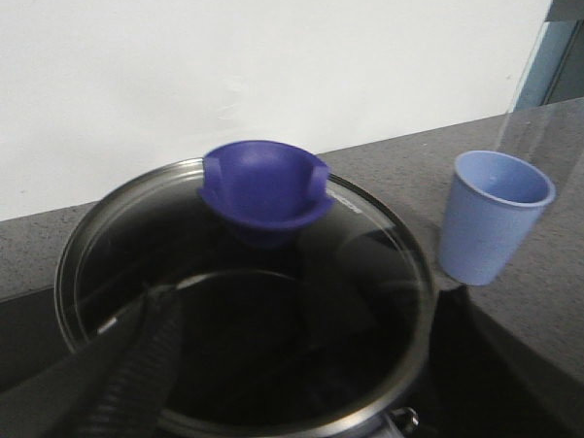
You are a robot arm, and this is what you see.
Question: How far is the cup @ [491, 231] displaced sideways from the gripper fingers?
1) 0.150 meters to the left
2) 0.150 meters to the right
Answer: 2

Question: What distance is the cup @ [491, 231] from the camera at?
1) 1.155 meters
2) 0.227 meters
3) 0.672 meters
4) 0.391 meters
Answer: 4

